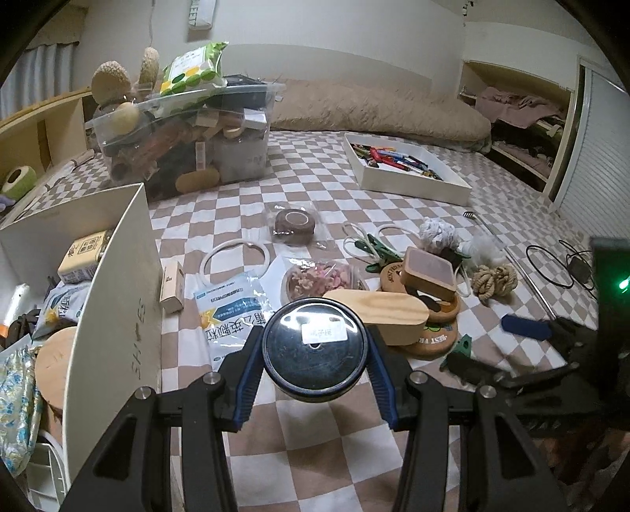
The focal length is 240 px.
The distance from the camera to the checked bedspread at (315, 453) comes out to 13 cm.
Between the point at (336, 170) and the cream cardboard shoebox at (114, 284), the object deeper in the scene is the point at (336, 170).
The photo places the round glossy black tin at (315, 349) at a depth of 10 cm.
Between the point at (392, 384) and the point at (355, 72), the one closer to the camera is the point at (392, 384).
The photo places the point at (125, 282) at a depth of 13 cm.
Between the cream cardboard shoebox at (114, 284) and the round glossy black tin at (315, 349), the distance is 12 cm.
